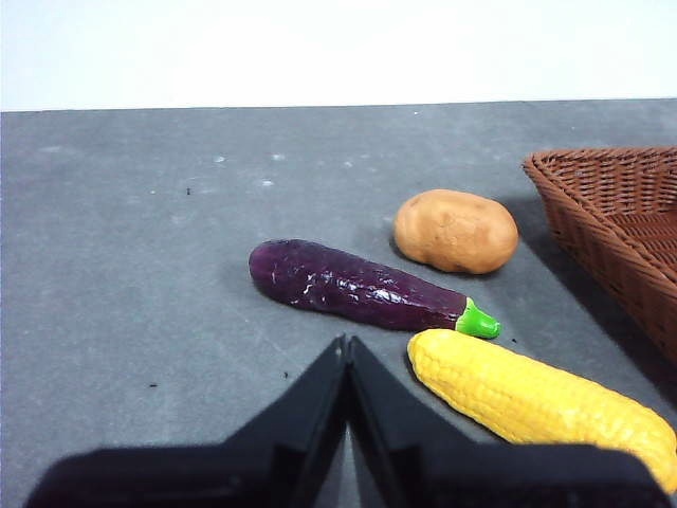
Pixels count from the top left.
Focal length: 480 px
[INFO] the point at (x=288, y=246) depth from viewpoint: 12.8 inches
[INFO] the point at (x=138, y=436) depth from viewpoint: 9.4 inches
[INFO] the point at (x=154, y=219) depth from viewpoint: 16.5 inches
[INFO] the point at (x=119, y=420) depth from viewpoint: 9.7 inches
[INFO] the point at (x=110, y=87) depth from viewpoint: 25.8 inches
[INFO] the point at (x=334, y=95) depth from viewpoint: 28.5 inches
